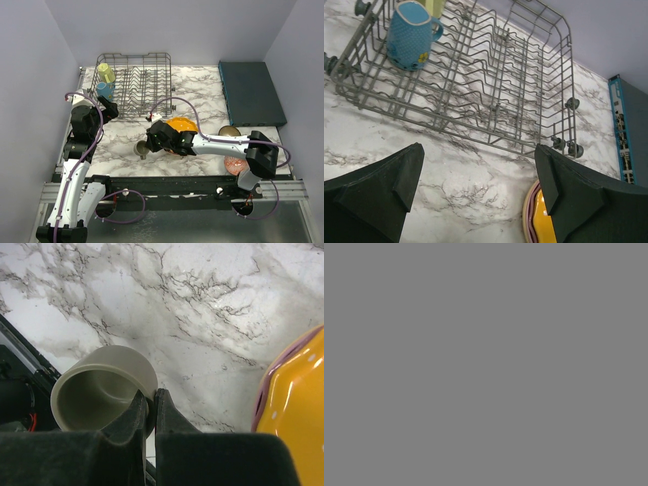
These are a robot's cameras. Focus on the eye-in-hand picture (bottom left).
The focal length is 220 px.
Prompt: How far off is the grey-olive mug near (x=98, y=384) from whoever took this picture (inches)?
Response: 6.5

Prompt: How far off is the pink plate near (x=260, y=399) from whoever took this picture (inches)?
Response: 7.3

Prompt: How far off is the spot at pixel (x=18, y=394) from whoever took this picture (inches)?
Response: 11.9

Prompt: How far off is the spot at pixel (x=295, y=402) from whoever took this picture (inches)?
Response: 6.7

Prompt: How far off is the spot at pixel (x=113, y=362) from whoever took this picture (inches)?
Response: 4.8

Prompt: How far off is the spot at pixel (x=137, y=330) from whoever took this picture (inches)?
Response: 10.6

